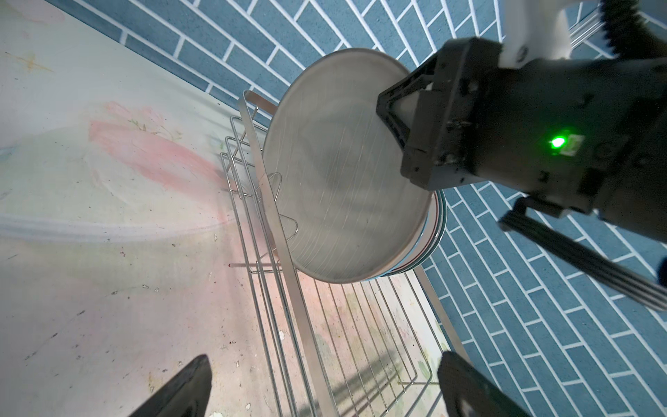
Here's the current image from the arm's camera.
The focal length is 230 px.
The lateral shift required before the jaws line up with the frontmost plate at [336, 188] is 1.4 cm right.
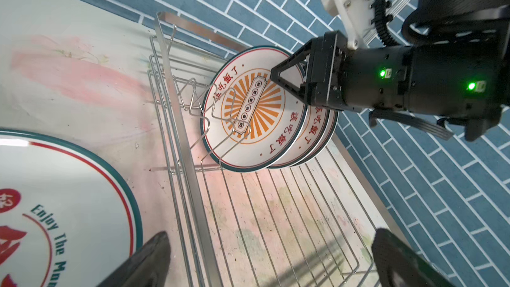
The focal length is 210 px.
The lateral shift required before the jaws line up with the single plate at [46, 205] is 19.9 cm left.
